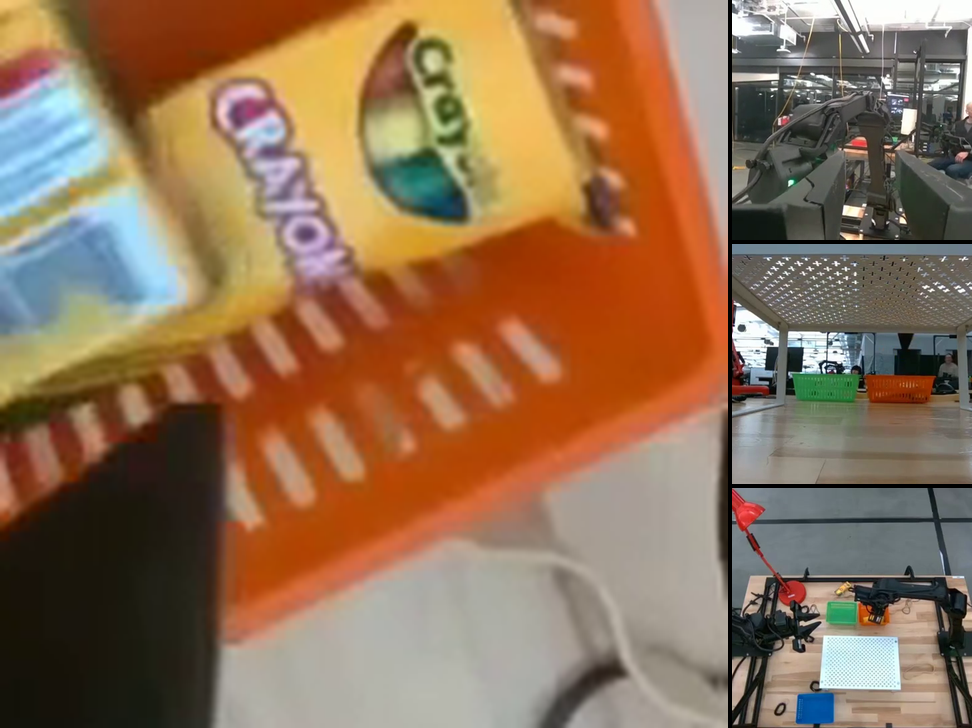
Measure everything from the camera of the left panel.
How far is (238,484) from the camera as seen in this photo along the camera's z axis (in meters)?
0.204

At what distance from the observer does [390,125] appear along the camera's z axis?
7.51 inches

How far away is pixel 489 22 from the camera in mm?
187

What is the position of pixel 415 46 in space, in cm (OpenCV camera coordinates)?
(0.6, -3.8, 18.8)

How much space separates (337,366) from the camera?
21.4 centimetres

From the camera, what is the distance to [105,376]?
0.210 meters

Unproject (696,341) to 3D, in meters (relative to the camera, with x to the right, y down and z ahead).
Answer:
(0.041, -0.003, 0.198)

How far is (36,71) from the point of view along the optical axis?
181 mm

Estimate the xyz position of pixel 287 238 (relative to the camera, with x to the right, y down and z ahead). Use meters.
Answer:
(-0.009, -0.016, 0.196)

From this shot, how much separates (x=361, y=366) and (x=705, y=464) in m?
0.089

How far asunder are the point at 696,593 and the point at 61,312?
0.143 m

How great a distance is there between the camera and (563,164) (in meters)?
0.193

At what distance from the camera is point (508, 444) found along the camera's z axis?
7.82 inches

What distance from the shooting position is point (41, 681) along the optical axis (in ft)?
0.222
